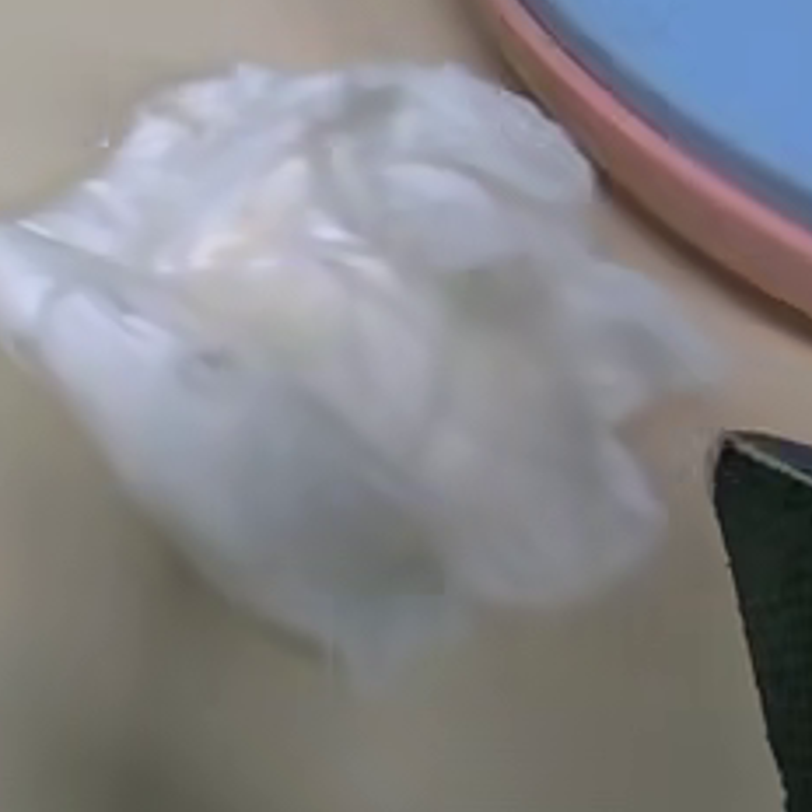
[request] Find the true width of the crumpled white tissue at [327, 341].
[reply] roughly 6.3 centimeters
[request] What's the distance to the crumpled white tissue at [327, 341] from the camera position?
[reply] roughly 15.2 centimeters
